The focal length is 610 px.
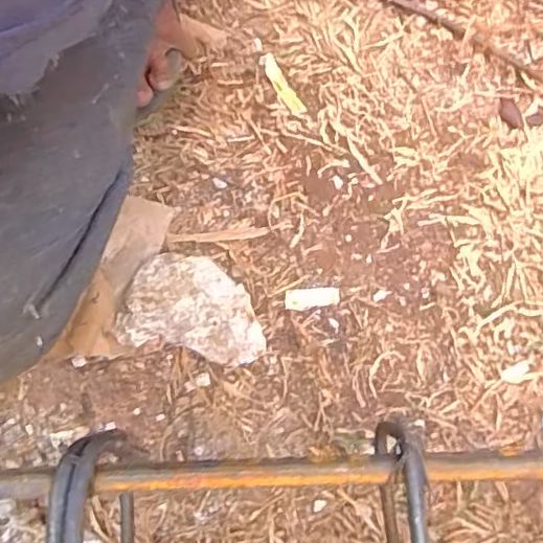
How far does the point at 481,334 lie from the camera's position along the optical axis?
516 mm

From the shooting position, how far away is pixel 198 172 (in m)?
0.523

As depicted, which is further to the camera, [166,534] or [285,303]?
[285,303]

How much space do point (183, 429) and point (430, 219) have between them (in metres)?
0.276

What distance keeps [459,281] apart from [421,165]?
0.361 ft

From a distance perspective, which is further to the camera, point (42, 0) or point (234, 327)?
point (234, 327)

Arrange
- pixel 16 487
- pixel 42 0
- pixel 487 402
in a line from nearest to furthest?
1. pixel 42 0
2. pixel 16 487
3. pixel 487 402

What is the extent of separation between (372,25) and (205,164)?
0.742 ft

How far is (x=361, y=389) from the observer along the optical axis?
493 mm

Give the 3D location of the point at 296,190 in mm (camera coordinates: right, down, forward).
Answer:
(22, -70, 528)

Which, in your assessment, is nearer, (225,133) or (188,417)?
(188,417)

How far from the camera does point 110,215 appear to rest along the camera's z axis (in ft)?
1.048

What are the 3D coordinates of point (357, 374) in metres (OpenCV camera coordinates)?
(0.070, 0.084, 0.495)

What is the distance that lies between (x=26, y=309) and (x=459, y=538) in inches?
14.59

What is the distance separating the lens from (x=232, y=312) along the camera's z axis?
1.508ft

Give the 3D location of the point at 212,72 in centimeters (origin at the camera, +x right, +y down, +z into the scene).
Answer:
(-5.3, -18.1, 55.2)

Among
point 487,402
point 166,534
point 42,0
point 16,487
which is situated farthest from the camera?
point 487,402

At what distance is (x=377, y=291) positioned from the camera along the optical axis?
508mm

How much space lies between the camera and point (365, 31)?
0.589m

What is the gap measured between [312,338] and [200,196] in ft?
0.504

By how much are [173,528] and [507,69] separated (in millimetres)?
509

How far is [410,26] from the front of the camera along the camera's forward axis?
593 mm

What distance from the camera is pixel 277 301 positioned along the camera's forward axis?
0.506 m
